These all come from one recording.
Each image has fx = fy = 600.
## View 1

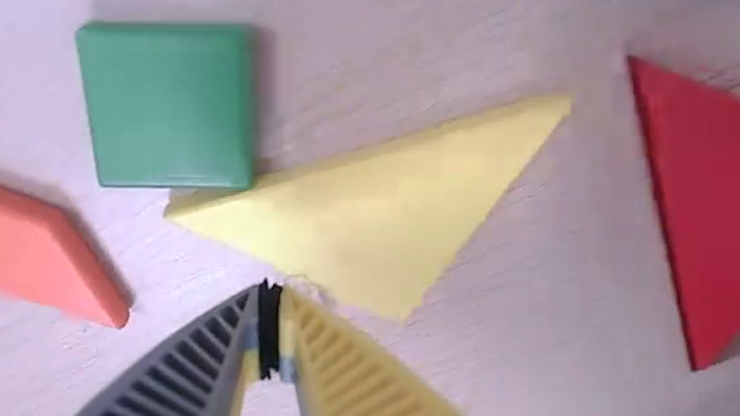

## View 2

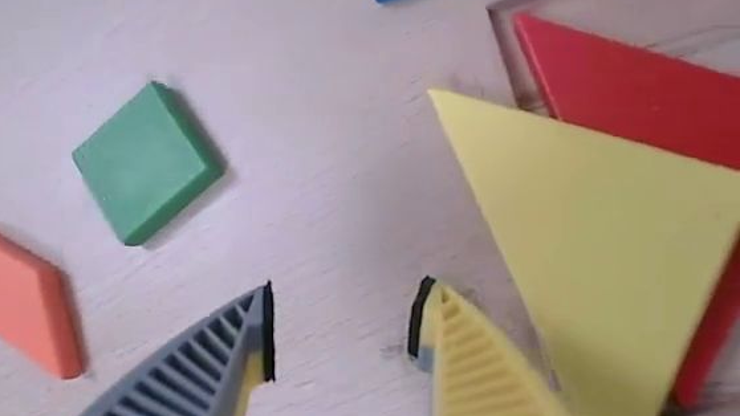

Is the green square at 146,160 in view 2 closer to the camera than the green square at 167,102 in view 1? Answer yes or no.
no
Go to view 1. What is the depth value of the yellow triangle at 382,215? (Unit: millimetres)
145 millimetres
